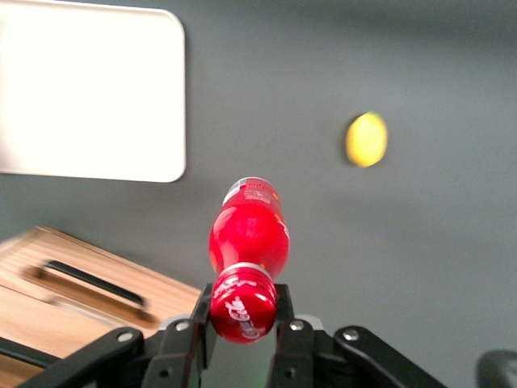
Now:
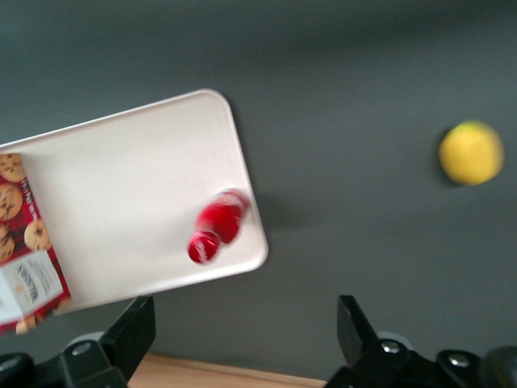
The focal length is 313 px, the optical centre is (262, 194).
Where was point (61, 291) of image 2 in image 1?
out of view
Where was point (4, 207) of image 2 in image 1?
out of view
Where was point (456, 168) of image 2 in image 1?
[352, 147]
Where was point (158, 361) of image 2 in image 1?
[64, 238]
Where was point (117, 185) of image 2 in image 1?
[62, 71]
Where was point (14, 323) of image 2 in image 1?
out of view
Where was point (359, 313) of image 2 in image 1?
on the gripper
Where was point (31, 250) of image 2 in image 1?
out of view
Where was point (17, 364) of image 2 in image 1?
on the gripper
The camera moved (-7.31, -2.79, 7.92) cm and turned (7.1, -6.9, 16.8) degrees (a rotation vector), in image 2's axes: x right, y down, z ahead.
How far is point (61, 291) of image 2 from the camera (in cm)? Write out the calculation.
In image 1: out of view, so can't triangulate
Estimated depth ≈ 45.2 cm
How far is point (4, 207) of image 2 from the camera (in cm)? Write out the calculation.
In image 1: out of view, so can't triangulate
Estimated depth ≈ 40.0 cm
